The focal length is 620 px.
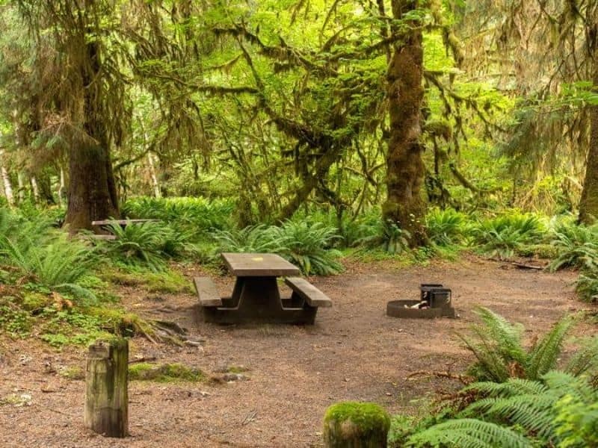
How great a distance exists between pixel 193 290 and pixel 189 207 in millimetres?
10089

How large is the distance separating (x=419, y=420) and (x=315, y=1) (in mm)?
11627

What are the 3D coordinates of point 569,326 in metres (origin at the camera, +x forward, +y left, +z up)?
(4.44, -1.94, -0.74)

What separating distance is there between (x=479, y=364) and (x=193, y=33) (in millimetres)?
10601

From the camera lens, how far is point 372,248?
44.0ft

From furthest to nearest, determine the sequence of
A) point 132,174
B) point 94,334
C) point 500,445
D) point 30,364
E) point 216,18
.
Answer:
point 132,174 > point 216,18 > point 94,334 > point 30,364 > point 500,445

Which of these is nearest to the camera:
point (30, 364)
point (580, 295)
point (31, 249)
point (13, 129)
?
point (30, 364)

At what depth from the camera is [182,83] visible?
13164 millimetres

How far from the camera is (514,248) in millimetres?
14195

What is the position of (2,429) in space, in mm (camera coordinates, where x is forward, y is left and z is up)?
(3693, 1774, -1233)

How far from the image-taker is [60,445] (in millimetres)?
3436

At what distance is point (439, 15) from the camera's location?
14039mm

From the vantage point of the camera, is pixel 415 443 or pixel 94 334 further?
pixel 94 334

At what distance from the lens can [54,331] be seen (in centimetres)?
614

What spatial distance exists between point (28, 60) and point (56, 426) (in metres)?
10.6

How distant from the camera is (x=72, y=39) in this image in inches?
252

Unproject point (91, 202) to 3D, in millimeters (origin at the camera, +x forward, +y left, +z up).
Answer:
(13344, 4486, 461)

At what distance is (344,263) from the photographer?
12883mm

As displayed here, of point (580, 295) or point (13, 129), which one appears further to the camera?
point (13, 129)

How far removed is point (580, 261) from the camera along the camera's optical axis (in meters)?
12.3

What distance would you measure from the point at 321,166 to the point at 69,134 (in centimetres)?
624

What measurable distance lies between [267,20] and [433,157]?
5.89 metres
